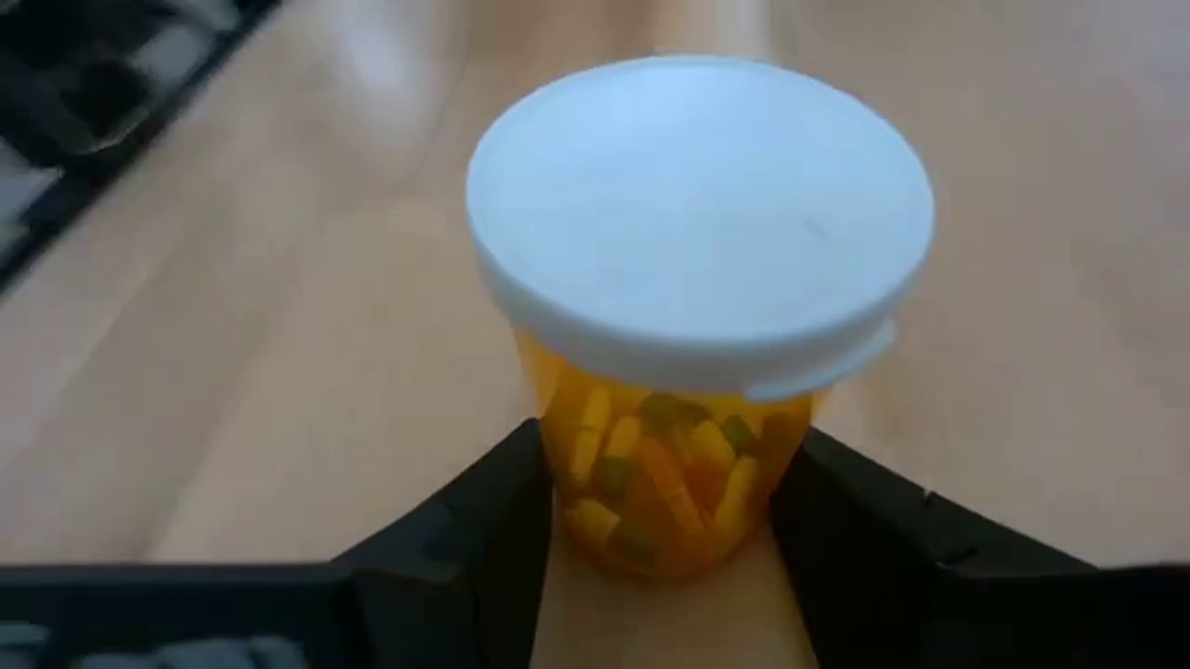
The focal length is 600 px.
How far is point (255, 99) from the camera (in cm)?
20.3
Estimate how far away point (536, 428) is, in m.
0.10
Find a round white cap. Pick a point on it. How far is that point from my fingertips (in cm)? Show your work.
Where the fingertips would meet: at (656, 439), depth: about 10.9 cm
Round white cap: at (700, 201), depth: about 5.8 cm
Ahead = object depth - fingertip depth = 5.8 - 10.9 = -5.1 cm
Right of the fingertips: about -0.1 cm
Down from the fingertips: about -3.2 cm
Distance = sqrt(ahead^2 + right^2 + down^2) = sqrt((-5.1)^2 + (-0.1)^2 + (-3.2)^2) = 6.0 cm
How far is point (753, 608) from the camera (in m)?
0.09
